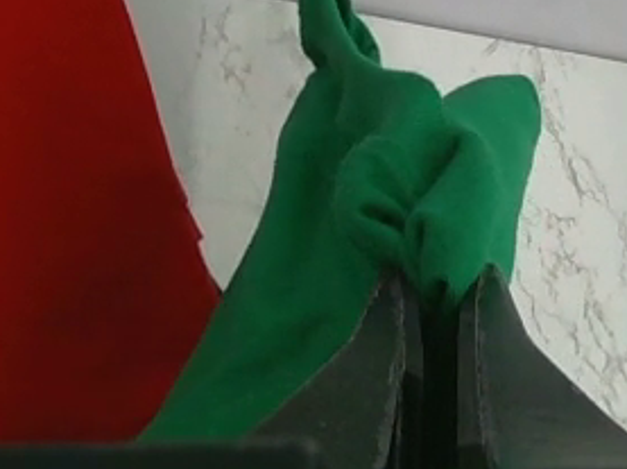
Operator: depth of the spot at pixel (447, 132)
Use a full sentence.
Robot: The camera sees the spot at pixel (447, 132) at a depth of 15.2 cm.
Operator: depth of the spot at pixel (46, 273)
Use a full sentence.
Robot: The camera sees the spot at pixel (46, 273) at a depth of 34.5 cm.
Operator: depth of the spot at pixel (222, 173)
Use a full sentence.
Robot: The camera sees the spot at pixel (222, 173) at a depth of 47.4 cm.
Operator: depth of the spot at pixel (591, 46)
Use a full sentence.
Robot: The camera sees the spot at pixel (591, 46) at a depth of 56.5 cm.
